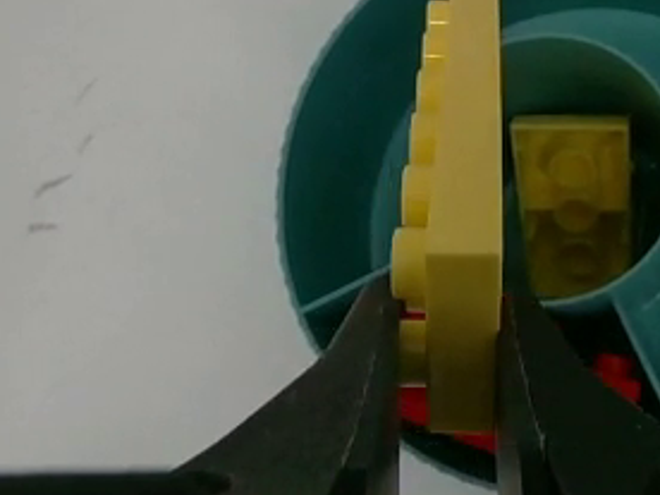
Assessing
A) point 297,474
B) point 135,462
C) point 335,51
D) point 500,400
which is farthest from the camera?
point 135,462

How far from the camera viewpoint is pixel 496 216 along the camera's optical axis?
0.123 m

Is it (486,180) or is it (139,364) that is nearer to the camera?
(486,180)

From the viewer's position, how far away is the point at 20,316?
0.388 metres

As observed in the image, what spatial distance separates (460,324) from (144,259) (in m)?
0.263

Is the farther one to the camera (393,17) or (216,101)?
(216,101)

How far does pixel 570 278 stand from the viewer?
0.232 m

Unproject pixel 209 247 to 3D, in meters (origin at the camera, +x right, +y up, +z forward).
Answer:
(-0.044, 0.001, 0.363)

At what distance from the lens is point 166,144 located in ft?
1.231

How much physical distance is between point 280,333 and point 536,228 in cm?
13.6

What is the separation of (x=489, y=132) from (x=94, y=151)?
0.276m

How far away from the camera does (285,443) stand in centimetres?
8.8

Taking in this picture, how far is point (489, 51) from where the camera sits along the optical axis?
0.155 m

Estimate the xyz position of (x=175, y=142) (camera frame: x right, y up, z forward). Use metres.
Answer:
(-0.059, 0.041, 0.374)

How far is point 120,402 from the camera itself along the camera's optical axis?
14.47 inches

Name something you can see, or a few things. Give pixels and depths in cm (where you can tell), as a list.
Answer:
- central ring (651, 75)
- yellow plate brick (453, 182): 13.0 cm

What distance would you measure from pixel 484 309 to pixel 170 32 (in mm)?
288

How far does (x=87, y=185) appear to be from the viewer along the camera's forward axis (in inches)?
15.17
